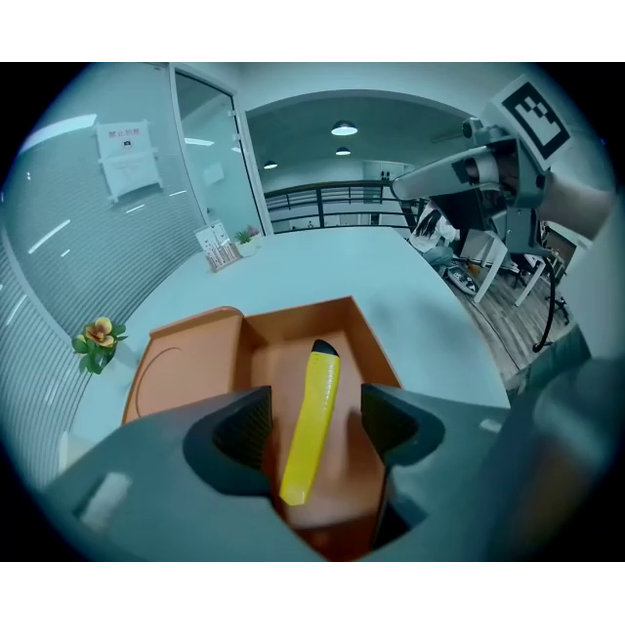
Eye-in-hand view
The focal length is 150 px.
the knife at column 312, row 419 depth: 4.2 inches
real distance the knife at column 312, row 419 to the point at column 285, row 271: 11.7 inches
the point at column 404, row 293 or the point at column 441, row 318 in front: the point at column 441, row 318
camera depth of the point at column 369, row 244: 15.1 inches
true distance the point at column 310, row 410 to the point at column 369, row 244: 16.6 inches
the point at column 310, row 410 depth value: 4.5 inches
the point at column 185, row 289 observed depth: 14.3 inches
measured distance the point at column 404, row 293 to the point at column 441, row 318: 2.9 inches
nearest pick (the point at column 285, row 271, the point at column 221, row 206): the point at column 285, row 271
